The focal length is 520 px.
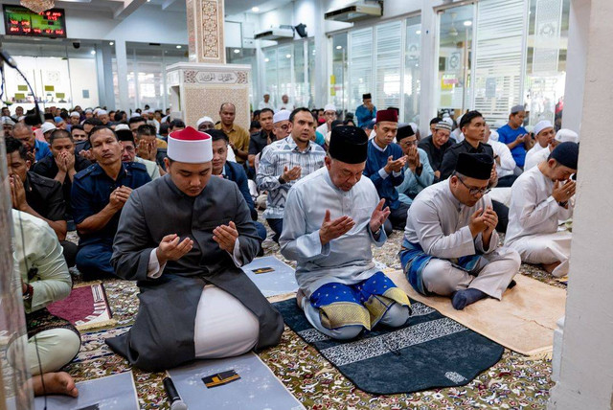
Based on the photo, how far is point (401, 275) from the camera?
3.45 metres

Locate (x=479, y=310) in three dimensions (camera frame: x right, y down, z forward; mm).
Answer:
(949, 581, 2844)

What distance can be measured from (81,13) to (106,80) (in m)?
2.24

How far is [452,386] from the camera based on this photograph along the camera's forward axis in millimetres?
2082

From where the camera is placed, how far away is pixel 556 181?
11.3ft

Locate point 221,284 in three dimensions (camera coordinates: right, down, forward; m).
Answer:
(-0.40, 0.38, 2.43)

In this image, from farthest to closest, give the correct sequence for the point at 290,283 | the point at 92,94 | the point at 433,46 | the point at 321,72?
the point at 92,94 > the point at 321,72 > the point at 433,46 > the point at 290,283

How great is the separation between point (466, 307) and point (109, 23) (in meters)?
12.6

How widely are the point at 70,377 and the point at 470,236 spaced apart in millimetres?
2050

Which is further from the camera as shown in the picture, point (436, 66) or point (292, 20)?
point (292, 20)

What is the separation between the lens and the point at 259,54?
48.5 ft

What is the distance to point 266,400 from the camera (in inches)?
78.9

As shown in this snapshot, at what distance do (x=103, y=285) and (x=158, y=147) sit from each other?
2.83 meters

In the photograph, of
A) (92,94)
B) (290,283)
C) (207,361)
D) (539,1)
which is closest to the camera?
(207,361)

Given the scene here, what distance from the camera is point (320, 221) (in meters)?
2.71

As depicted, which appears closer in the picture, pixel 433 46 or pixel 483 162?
pixel 483 162

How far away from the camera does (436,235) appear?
2963 mm

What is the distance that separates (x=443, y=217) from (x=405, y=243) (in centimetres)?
35

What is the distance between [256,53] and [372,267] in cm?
1313

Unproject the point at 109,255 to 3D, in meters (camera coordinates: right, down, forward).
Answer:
(-1.30, 0.33, 3.42)

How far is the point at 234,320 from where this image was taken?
235cm

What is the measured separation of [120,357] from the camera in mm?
2375

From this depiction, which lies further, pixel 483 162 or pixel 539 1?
pixel 539 1
